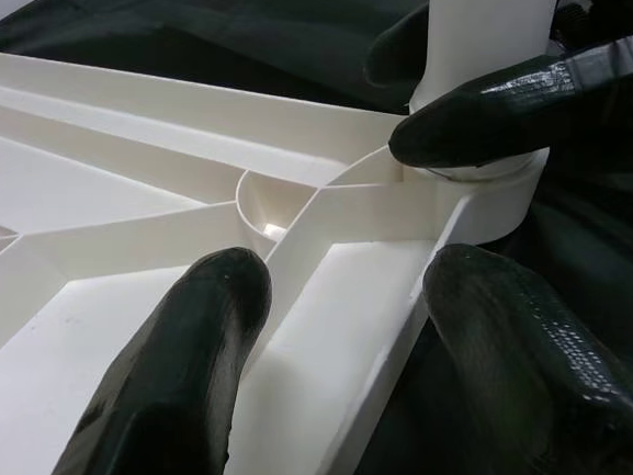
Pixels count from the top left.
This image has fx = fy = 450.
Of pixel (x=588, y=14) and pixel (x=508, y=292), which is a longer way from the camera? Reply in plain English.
Of pixel (x=588, y=14) and pixel (x=508, y=292), the one farther from the camera is pixel (x=588, y=14).

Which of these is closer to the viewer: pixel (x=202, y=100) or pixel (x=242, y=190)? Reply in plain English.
Between pixel (x=242, y=190) and pixel (x=202, y=100), the nearer to the camera turns out to be pixel (x=242, y=190).

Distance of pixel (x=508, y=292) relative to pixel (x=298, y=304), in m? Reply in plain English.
The direct distance between pixel (x=298, y=304) and pixel (x=508, y=292) works out to 0.107 meters.

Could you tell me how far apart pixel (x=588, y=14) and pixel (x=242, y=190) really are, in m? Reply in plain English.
distance from pixel (x=588, y=14) to pixel (x=242, y=190) is roughly 0.132 meters

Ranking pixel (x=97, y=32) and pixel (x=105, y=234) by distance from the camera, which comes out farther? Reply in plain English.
Out of pixel (x=97, y=32) and pixel (x=105, y=234), the one further from the camera is pixel (x=97, y=32).

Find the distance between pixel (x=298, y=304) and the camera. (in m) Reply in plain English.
In camera coordinates, pixel (x=298, y=304) has a depth of 0.170 meters.

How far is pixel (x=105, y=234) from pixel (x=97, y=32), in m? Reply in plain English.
The 3D distance between pixel (x=105, y=234) and pixel (x=97, y=32) comes to 0.273 meters.

